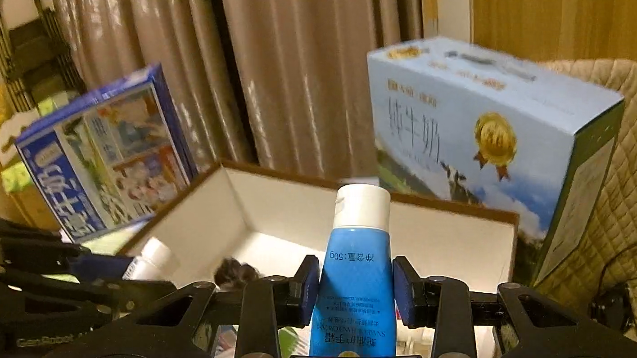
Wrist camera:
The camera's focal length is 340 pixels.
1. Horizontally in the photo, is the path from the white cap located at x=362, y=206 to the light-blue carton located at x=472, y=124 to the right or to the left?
right
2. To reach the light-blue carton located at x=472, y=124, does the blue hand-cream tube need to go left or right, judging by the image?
right
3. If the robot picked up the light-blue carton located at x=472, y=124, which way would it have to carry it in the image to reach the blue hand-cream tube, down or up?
down
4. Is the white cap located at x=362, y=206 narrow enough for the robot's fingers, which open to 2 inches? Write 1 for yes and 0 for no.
1
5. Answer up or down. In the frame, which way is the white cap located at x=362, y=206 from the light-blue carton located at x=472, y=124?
down
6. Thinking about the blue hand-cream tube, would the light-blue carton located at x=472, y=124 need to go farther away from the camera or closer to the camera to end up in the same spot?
closer
